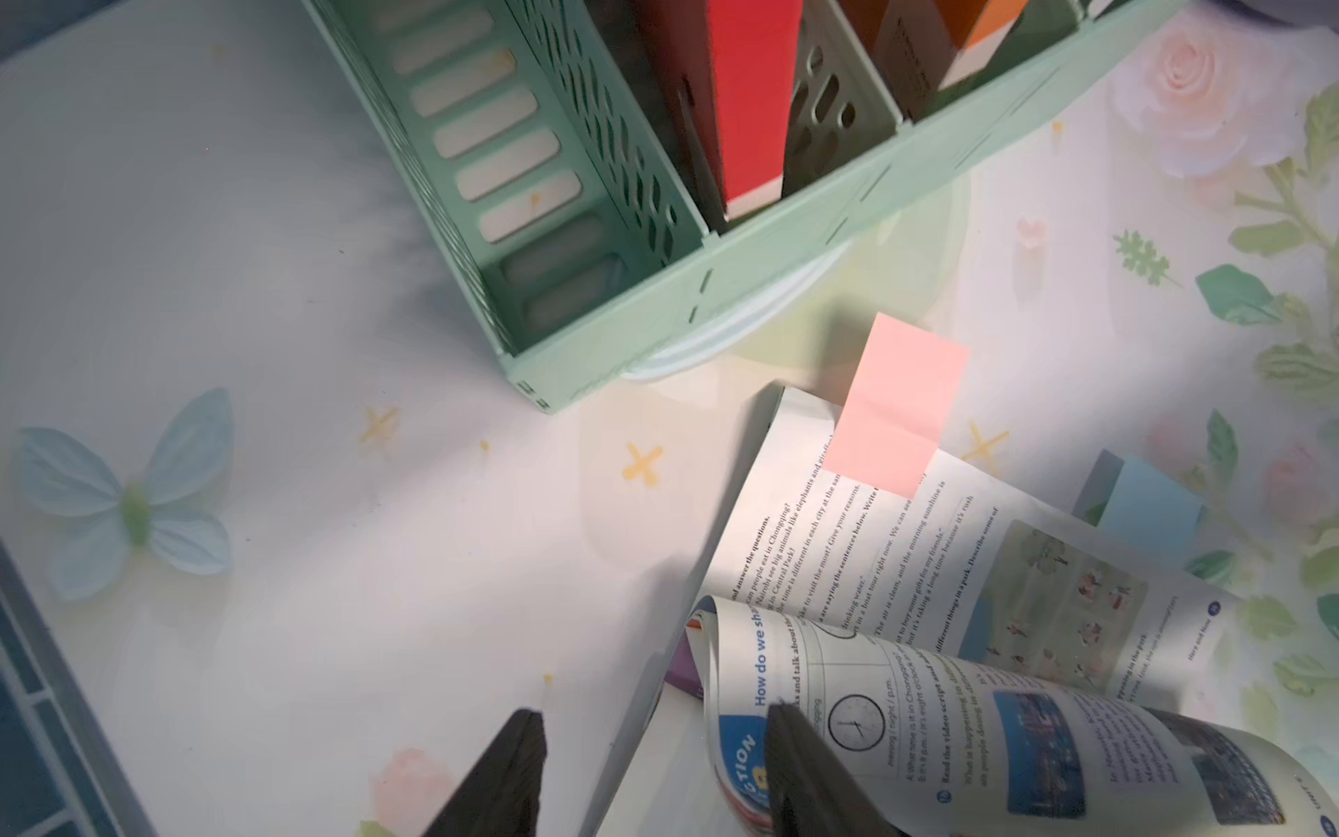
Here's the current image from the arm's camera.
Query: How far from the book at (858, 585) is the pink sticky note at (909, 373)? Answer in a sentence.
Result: Measured in 3D, the distance from the pink sticky note at (909, 373) to the book at (858, 585) is 11.0 cm.
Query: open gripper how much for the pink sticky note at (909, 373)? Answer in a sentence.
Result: The pink sticky note at (909, 373) is approximately 5.3 cm in width.
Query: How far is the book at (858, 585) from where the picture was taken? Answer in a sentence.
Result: Along the camera's viewing axis, the book at (858, 585) is 24.8 cm out.
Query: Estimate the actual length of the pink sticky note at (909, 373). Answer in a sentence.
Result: The actual length of the pink sticky note at (909, 373) is close to 8.4 cm.
